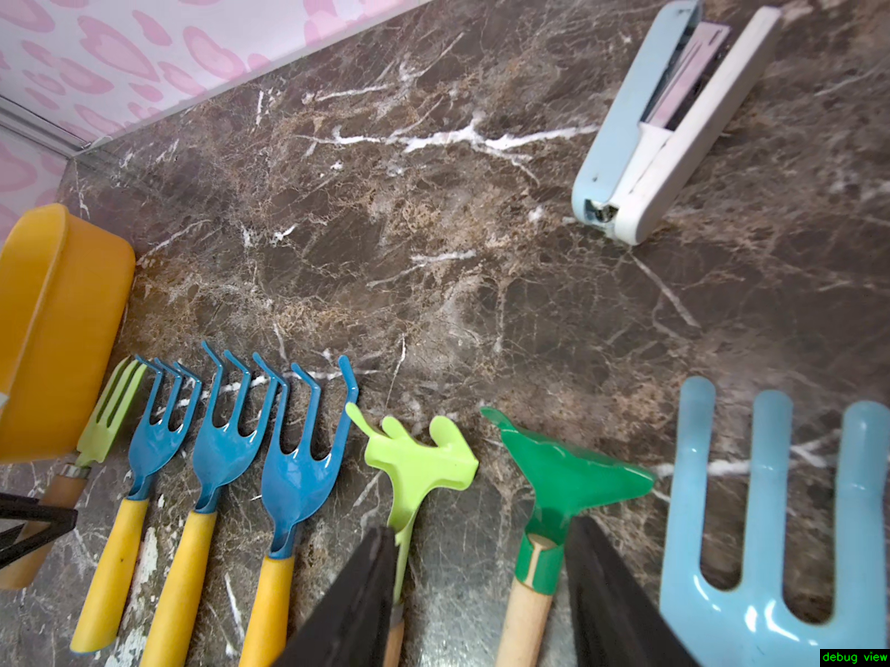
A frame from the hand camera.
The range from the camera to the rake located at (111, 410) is 34.8 cm.
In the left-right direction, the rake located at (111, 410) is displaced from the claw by 34.2 cm left.
